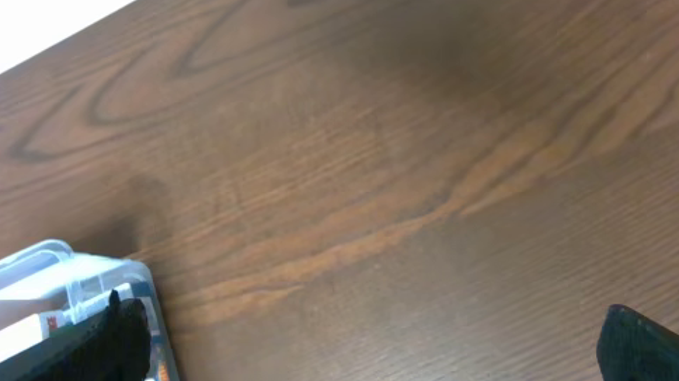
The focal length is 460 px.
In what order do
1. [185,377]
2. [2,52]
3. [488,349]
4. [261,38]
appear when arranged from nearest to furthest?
[488,349] < [185,377] < [261,38] < [2,52]

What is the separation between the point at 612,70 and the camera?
0.343 meters

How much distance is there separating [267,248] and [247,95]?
145 millimetres

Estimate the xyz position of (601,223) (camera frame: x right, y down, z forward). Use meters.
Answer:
(0.196, 0.025, 0.327)

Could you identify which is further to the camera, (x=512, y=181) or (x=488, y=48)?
(x=488, y=48)

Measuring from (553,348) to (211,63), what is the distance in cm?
39.0

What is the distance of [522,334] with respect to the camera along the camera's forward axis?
330 millimetres

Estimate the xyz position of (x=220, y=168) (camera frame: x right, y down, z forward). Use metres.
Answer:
(-0.108, -0.020, 0.427)

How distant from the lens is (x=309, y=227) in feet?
1.288

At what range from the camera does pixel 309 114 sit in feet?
1.350

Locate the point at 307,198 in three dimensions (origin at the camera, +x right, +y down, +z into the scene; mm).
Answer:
(-26, 6, 397)

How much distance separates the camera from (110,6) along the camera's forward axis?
1.612 feet

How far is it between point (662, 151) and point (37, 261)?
18.46 inches

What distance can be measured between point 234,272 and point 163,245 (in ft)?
0.253

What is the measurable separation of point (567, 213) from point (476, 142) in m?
0.089

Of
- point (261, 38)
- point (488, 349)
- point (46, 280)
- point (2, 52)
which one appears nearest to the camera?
point (488, 349)

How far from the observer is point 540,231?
0.338m

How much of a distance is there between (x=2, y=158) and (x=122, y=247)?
188mm

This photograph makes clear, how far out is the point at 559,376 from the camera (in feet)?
1.046

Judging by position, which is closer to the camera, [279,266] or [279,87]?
[279,266]

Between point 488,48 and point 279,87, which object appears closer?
point 488,48

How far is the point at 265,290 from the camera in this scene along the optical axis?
393 mm

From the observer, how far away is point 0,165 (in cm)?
50.3
